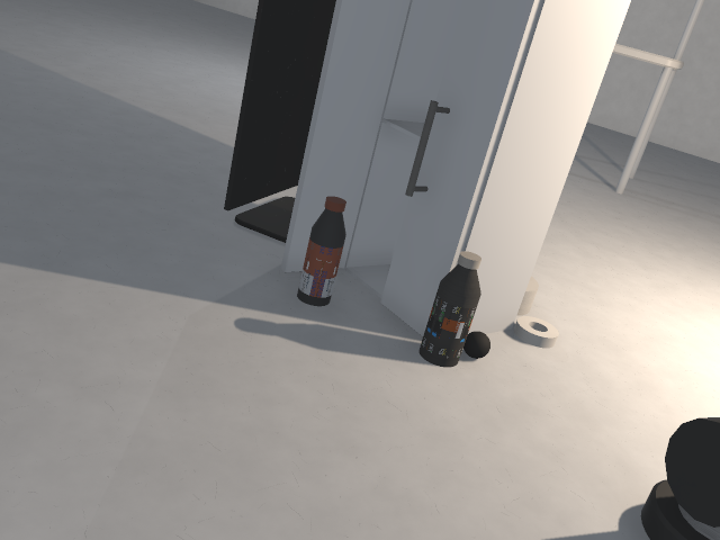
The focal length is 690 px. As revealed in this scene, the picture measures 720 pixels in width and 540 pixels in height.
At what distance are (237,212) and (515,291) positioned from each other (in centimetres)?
55.4

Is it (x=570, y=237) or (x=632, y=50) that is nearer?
(x=570, y=237)

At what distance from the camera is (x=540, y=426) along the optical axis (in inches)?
34.35

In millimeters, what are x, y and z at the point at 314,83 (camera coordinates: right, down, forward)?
(-78, -317, 1176)

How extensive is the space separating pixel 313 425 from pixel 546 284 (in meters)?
0.740

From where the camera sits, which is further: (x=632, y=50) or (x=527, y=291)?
(x=632, y=50)

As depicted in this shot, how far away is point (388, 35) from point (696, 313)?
0.880 meters

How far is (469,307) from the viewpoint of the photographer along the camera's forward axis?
3.027 ft

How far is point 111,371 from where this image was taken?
773mm

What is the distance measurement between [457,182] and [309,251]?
0.237 metres

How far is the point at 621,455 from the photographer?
85.6 centimetres

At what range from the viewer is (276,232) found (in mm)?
1243

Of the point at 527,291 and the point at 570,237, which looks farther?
the point at 570,237

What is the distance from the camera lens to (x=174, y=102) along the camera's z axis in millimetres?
2006

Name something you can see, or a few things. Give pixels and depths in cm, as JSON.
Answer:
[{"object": "bottle", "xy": [323, 254], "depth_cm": 100.2}, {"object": "ball", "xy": [477, 344], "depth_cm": 97.8}]

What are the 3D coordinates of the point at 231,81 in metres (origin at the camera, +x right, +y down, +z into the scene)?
(-0.468, -0.685, 2.516)

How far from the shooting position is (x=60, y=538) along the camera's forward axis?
0.558 meters

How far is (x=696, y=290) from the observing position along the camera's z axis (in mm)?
1550
